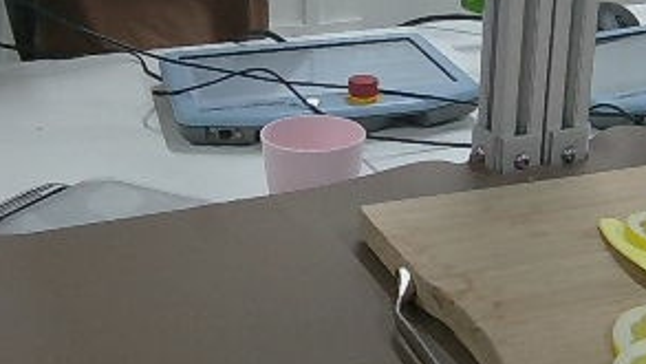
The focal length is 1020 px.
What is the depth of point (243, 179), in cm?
86.9
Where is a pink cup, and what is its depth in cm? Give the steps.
Location: (307, 148)
Edge pixels: (263, 158), (363, 142)
Size in the image = √((363 − 263)² + (158 − 142)²) = 101 px
Actual size ≈ 7.1 cm
Distance from the camera = focal length × actual size / size in the image = 1020 × 7.1 / 101 = 71.7 cm
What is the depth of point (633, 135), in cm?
66.2
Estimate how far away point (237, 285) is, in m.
0.482
